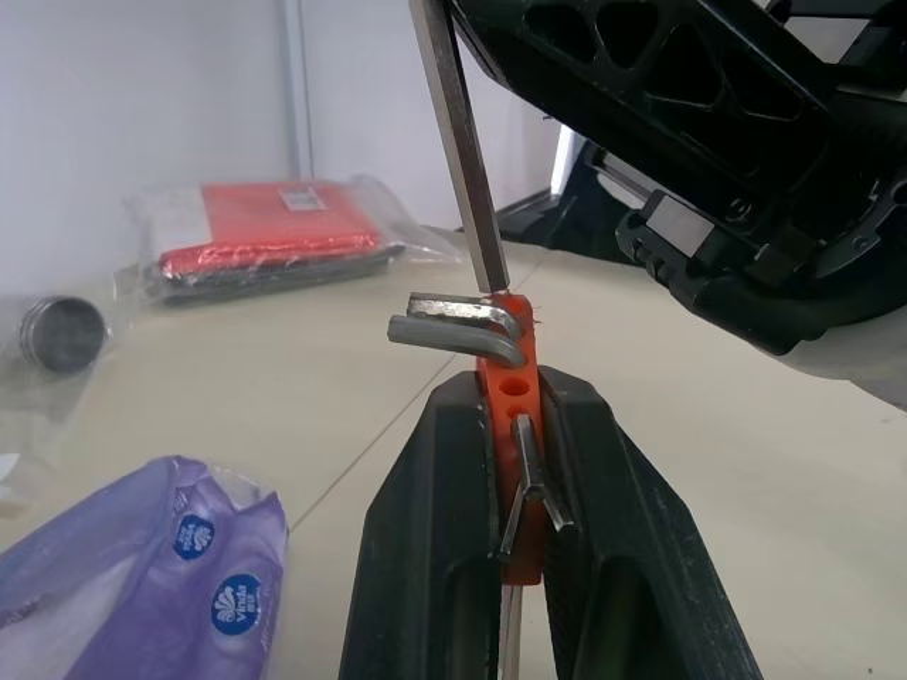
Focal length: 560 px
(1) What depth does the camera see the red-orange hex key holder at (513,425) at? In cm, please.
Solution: 7.7 centimetres.
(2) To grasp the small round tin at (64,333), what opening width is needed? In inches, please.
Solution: 2.4 inches.
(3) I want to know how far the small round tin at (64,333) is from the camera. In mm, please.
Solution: 426 millimetres.
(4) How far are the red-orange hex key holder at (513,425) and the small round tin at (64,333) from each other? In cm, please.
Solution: 46.4 centimetres.
